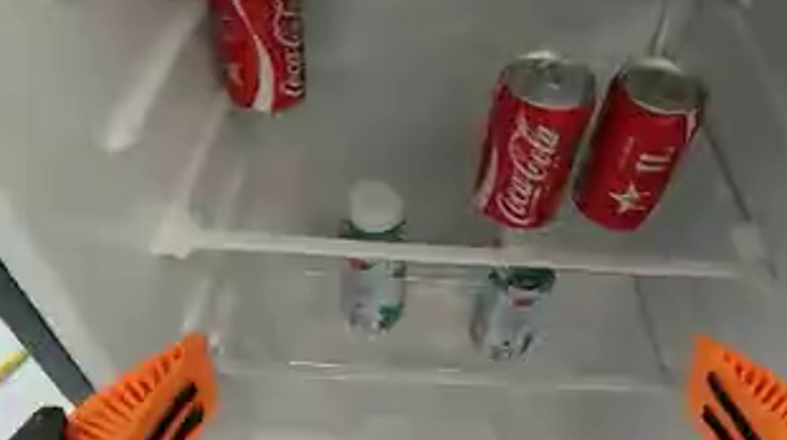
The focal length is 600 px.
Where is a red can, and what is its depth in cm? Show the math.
Position in the image: (530, 142)
Edge pixels: (503, 226), (559, 56)
Size in pixels = √((559 - 503)² + (226 - 56)²) = 179 px
True size ≈ 11.1 cm
Depth = focal length × true size / size in pixels = 600 × 11.1 / 179 = 37.2 cm
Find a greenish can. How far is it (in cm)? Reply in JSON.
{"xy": [514, 309], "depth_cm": 48.4}
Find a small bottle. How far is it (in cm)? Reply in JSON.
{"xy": [375, 297], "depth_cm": 50.9}
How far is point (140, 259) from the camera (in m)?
0.345
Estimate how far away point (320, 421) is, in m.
0.675
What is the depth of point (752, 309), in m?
0.424
